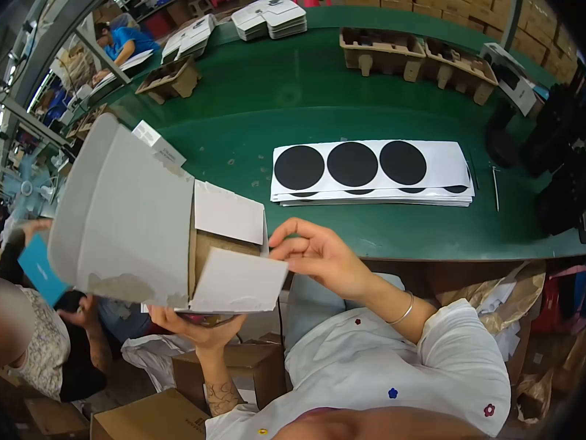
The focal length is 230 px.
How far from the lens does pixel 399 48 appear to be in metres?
0.392

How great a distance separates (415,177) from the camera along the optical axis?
1.198 ft

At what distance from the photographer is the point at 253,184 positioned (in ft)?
1.504

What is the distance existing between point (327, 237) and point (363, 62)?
51.0cm

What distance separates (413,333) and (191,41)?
3.976ft

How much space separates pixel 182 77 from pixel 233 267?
68.6cm

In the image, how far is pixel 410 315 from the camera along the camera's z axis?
0.914 ft

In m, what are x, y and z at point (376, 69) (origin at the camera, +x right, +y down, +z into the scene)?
(0.244, -0.422, 0.498)

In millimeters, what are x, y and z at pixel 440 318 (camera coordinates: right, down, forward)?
(218, 142, 254)

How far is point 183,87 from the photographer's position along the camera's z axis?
57.7 cm

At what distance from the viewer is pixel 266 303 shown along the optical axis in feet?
0.802

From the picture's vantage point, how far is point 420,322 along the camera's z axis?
280 mm

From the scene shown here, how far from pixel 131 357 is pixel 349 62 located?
1.191 m

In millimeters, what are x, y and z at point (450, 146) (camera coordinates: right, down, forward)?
(334, -153, 367)

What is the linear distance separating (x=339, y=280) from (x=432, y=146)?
0.350 meters

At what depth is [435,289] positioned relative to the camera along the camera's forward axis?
2.582 feet

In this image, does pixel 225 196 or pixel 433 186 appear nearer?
pixel 225 196

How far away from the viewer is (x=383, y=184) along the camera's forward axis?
37.5 cm

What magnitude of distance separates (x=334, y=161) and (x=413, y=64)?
0.391 meters

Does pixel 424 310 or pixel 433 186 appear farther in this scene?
pixel 433 186
